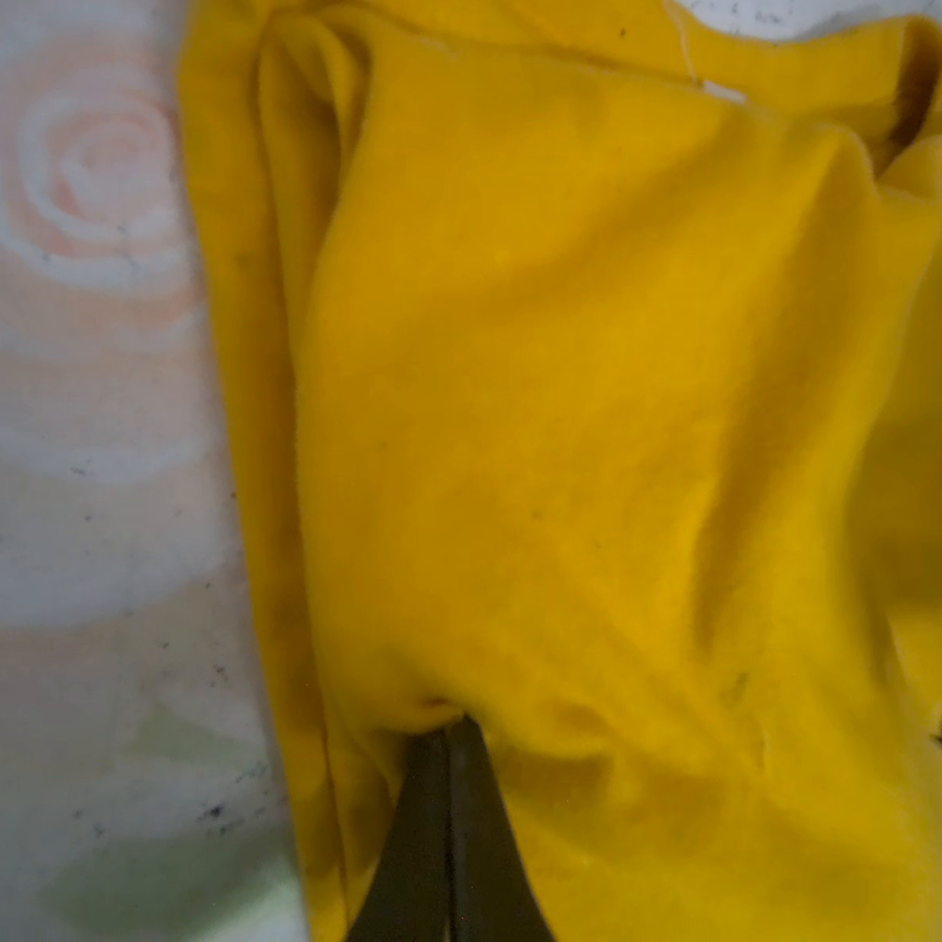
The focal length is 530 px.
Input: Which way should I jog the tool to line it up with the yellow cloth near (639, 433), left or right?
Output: right
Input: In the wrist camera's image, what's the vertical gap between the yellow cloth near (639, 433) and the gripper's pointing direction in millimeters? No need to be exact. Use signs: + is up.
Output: 48
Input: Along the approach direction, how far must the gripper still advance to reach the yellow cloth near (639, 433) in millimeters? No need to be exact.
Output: 24
